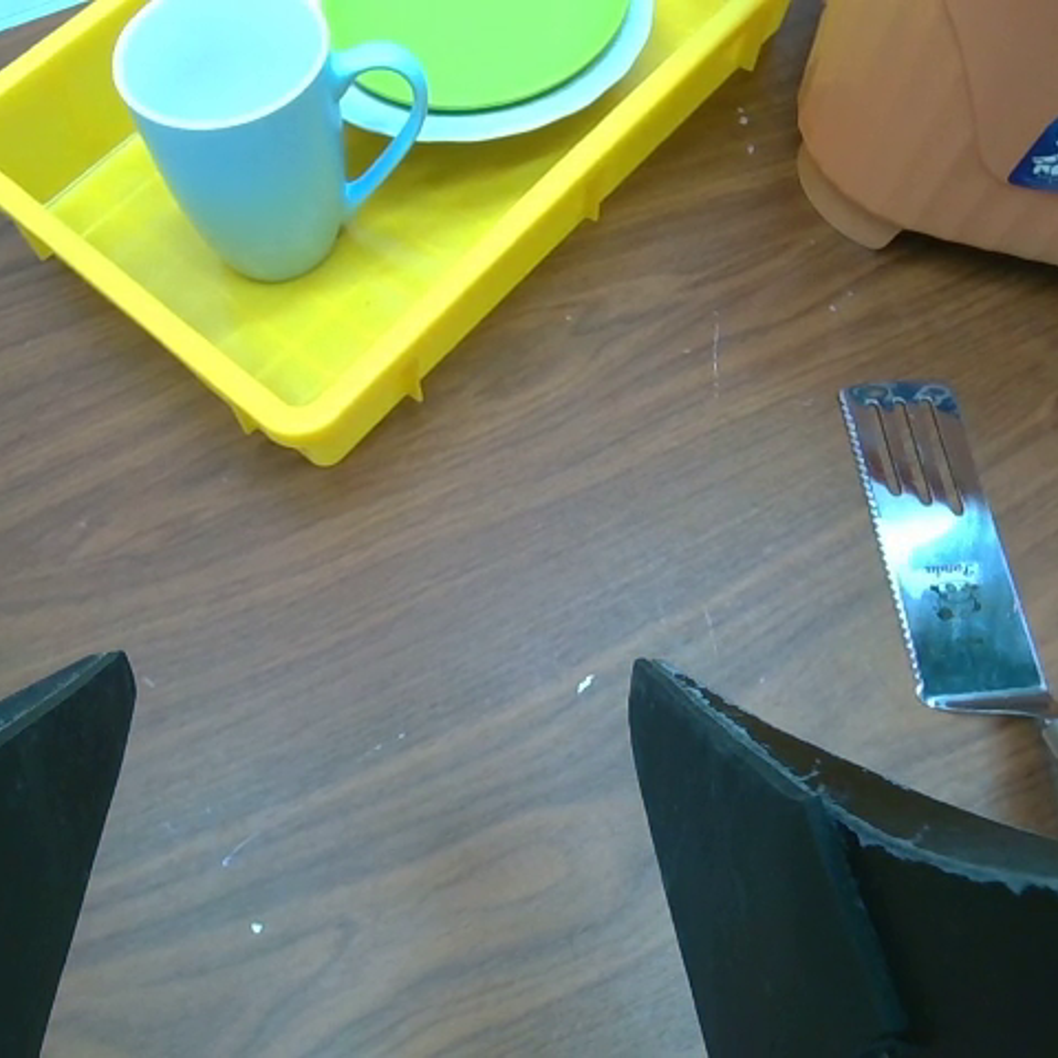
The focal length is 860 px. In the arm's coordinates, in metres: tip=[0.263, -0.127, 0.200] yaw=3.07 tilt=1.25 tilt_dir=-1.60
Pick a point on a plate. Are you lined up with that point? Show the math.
Plate: at (369, 111)
Going straight down, the gripper lands at: (444, 798)
Error right in the image ≈ -0.030 m
Error up in the image ≈ 0.298 m
Image right, in the arm's axes = (cos(yaw), sin(yaw)) = (cos(3.07), sin(3.07)) = (-0.997, 0.072)
Image up, in the arm's axes = (-sin(yaw), cos(yaw)) = (-0.072, -0.997)
Move = error right × image right + error up × image up = -0.030 × (-0.997, 0.072) + 0.298 × (-0.072, -0.997) = (0.008, -0.299) m
Goal = tip + move = (0.263, -0.127) + (0.008, -0.299) = (0.271, -0.426) m
Length of the move = √(0.008² + (-0.299)²) = 0.299 m
Lined up (within 0.02 m)? 0.299 ≥ 0.02, so no
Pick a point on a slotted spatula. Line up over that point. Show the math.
Slotted spatula: at (970, 644)
Going straight down, the gripper lands at: (444, 798)
Error right in the image ≈ 0.202 m
Error up in the image ≈ 0.054 m
Image right, in the arm's axes = (cos(yaw), sin(yaw)) = (cos(3.07), sin(3.07)) = (-0.997, 0.072)
Image up, in the arm's axes = (-sin(yaw), cos(yaw)) = (-0.072, -0.997)
Move = error right × image right + error up × image up = 0.202 × (-0.997, 0.072) + 0.054 × (-0.072, -0.997) = (-0.205, -0.039) m
Goal = tip + move = (0.263, -0.127) + (-0.205, -0.039) = (0.058, -0.166) m
Length of the move = √((-0.205)² + (-0.039)²) = 0.209 m
Already lined up (within 0.02 m)? 0.209 ≥ 0.02, so no
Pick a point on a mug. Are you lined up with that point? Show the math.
Mug: at (230, 87)
Going straight down, the gripper lands at: (444, 798)
Error right in the image ≈ -0.079 m
Error up in the image ≈ 0.265 m
Image right, in the arm's axes = (cos(yaw), sin(yaw)) = (cos(3.07), sin(3.07)) = (-0.997, 0.072)
Image up, in the arm's axes = (-sin(yaw), cos(yaw)) = (-0.072, -0.997)
Move = error right × image right + error up × image up = -0.079 × (-0.997, 0.072) + 0.265 × (-0.072, -0.997) = (0.060, -0.270) m
Goal = tip + move = (0.263, -0.127) + (0.060, -0.270) = (0.323, -0.397) m
Length of the move = √(0.060² + (-0.270)²) = 0.277 m
Lined up (within 0.02 m)? 0.277 ≥ 0.02, so no
